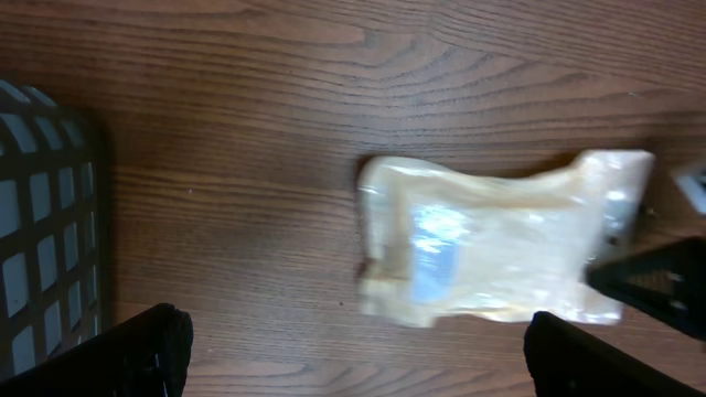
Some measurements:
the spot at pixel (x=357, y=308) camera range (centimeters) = 31.4
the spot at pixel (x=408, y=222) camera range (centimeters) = 28.6
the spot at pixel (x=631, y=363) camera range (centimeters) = 6.6
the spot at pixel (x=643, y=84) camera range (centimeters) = 29.8
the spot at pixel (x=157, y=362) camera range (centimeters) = 8.4
